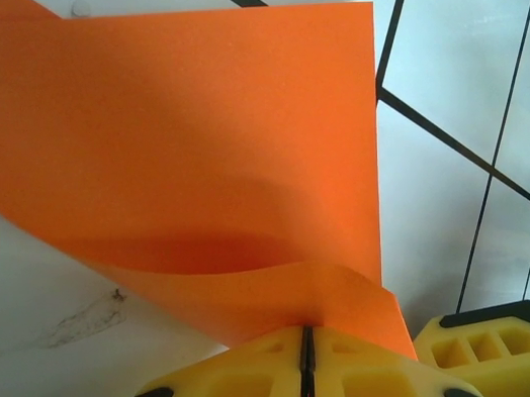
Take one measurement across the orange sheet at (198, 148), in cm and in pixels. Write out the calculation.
Real span ≈ 6.4 cm
Opposite edges: (187, 322), (207, 11)
Apparent span = √((207 - 187)² + (322 - 11)²) = 312 px
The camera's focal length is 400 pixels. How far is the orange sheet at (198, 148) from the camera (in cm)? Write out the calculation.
Distance from the camera = focal length · real span / apparent span = 400 · 6.4 / 312 = 8.2 cm
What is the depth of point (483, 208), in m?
0.191
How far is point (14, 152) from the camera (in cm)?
6.1
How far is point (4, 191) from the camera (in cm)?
6.1
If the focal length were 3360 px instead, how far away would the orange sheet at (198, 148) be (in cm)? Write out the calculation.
Distance from the camera = focal length · real span / apparent span = 3360 · 6.4 / 312 = 68.9 cm
